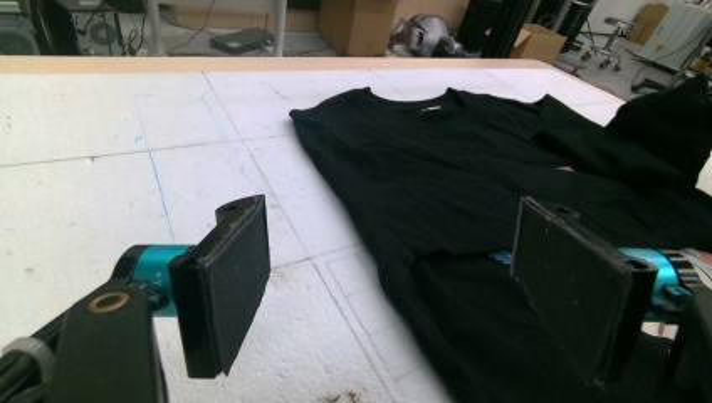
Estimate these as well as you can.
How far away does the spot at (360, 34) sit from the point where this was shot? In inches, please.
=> About 89 in
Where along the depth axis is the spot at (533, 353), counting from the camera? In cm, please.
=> About 18 cm
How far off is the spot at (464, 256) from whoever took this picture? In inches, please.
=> About 9 in
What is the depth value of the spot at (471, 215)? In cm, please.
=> About 25 cm
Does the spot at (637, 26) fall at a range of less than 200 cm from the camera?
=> No
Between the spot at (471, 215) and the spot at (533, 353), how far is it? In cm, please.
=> About 10 cm
